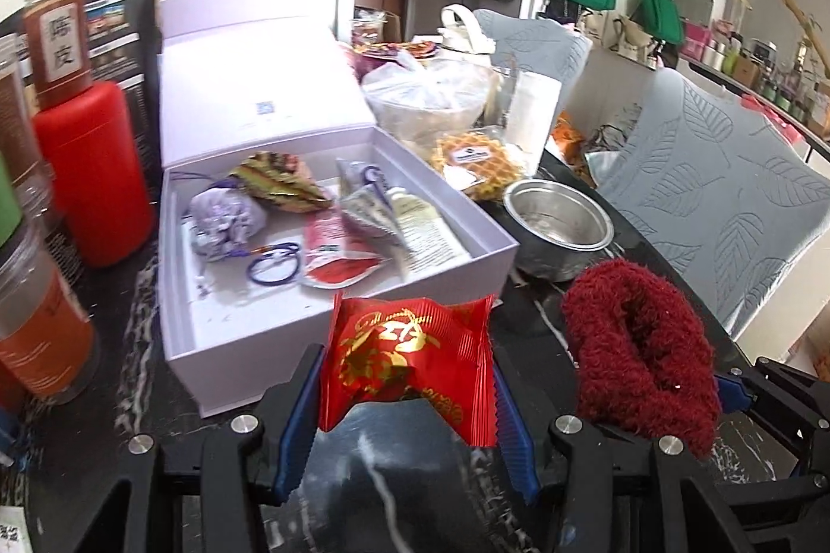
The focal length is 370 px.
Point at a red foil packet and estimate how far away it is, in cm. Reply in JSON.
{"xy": [409, 348], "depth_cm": 9.4}
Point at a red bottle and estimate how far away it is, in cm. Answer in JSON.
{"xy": [111, 163], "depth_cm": 22.1}
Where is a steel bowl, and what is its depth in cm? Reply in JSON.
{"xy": [564, 230], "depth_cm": 32.4}
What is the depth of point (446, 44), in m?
0.506
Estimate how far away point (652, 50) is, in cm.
171.6
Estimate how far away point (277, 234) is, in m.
0.304
